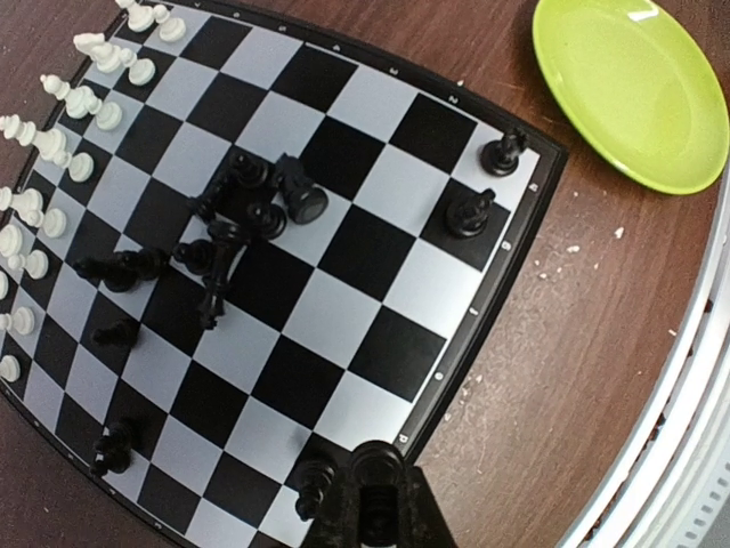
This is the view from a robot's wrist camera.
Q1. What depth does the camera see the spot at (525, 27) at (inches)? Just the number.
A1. 7.2

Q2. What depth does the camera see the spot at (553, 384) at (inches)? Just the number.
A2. 6.9

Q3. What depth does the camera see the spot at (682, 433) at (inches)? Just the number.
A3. 6.8

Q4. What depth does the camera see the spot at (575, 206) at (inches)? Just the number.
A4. 7.0

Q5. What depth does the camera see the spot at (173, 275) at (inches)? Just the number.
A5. 6.3

